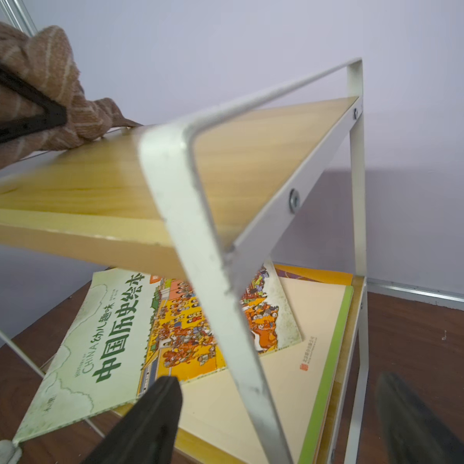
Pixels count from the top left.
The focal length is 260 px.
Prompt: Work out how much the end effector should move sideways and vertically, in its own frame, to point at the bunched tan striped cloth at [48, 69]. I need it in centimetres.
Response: 17.0 cm to the left / 10.3 cm up

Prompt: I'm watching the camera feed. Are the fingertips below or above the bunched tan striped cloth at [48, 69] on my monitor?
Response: below

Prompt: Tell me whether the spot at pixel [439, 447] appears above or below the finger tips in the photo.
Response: below

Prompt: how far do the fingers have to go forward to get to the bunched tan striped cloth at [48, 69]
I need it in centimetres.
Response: roughly 17.0 cm

